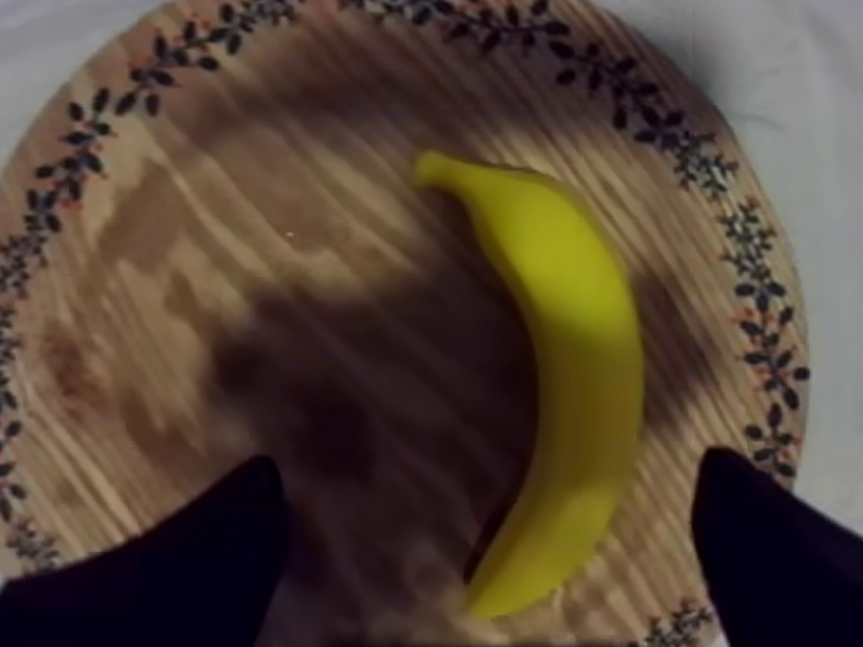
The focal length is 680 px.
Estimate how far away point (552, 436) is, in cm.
19.2
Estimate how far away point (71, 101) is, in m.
0.177
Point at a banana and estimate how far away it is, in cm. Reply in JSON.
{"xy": [543, 244], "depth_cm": 18.7}
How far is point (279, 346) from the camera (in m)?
0.203
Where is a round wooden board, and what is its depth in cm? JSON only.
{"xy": [237, 301], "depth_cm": 19.9}
